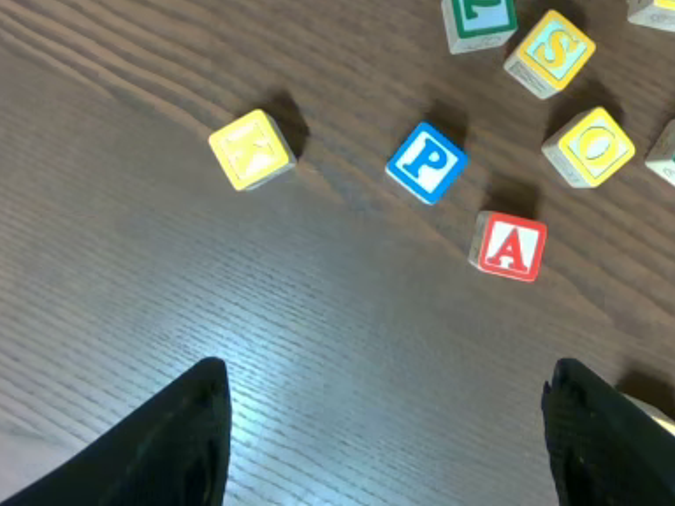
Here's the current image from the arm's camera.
width of the yellow block at (596,146): 3.0 centimetres
lens-to-green-lettered cube at (479,13) distance: 27.8 centimetres
